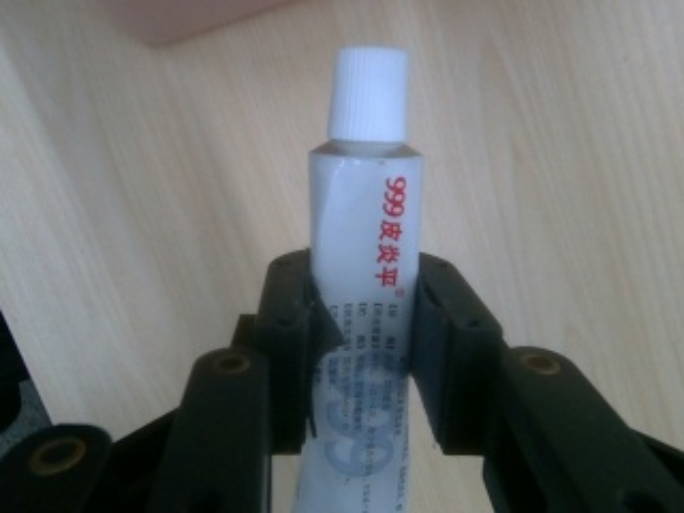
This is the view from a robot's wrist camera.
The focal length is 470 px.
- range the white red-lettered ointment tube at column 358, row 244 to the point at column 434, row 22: 0.18 meters
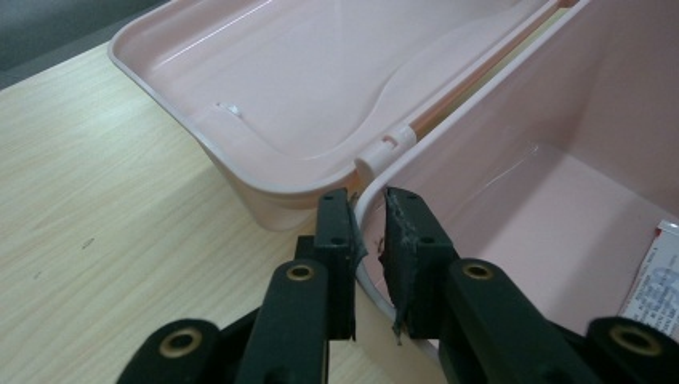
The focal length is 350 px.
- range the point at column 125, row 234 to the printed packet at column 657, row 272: 0.34 meters
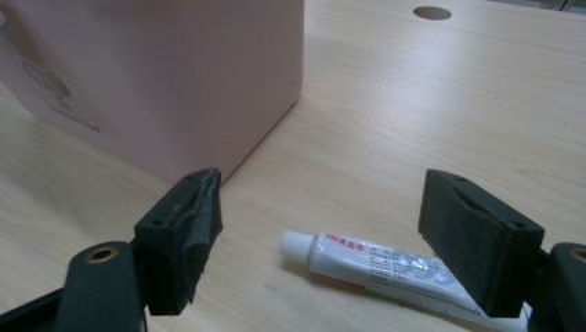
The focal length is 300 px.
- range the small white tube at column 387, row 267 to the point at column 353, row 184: 0.07 meters
